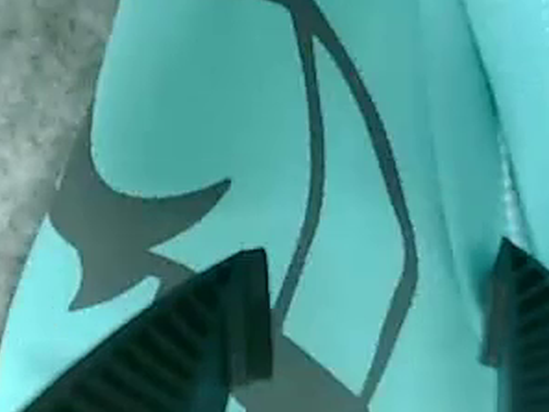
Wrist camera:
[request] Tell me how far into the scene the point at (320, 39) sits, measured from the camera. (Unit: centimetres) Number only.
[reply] 12.3
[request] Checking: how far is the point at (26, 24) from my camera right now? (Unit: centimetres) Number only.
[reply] 14.4
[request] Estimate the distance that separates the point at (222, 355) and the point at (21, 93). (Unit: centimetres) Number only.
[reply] 6.4
